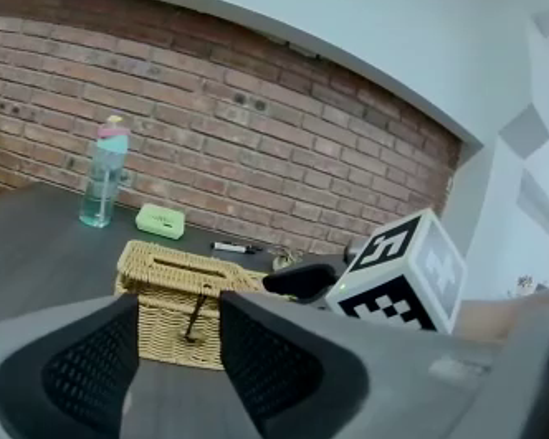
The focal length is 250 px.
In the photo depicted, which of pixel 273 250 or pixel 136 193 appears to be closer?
pixel 136 193

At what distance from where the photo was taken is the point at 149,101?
63.9 cm

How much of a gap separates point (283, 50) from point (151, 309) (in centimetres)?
85.7

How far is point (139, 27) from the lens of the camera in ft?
1.80

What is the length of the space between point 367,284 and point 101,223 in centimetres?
58.5

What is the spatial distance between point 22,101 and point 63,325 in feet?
3.01

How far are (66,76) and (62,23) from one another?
0.644 feet

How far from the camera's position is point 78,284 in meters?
0.31

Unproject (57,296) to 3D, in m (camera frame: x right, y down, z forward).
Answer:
(-0.292, 0.127, 0.264)

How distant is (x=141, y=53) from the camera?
1.906 ft

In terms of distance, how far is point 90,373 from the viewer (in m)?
0.07

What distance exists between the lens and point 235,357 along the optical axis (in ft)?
0.36

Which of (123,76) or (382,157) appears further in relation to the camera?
(382,157)

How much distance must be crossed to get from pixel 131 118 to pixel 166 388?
715 mm

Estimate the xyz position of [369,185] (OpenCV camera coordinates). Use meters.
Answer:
(0.384, -0.126, 1.033)

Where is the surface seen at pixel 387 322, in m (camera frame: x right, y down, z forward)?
(0.078, 0.069, 0.172)

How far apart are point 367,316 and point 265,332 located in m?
0.11

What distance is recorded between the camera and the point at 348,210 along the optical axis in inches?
40.37

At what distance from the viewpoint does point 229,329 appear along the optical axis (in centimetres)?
11.4

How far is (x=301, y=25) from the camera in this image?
0.62m

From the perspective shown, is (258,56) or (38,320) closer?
(38,320)

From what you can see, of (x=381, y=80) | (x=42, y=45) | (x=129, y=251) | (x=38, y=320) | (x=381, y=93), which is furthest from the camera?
(x=381, y=93)

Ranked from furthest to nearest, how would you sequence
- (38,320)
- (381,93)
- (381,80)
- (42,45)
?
(381,93)
(381,80)
(42,45)
(38,320)
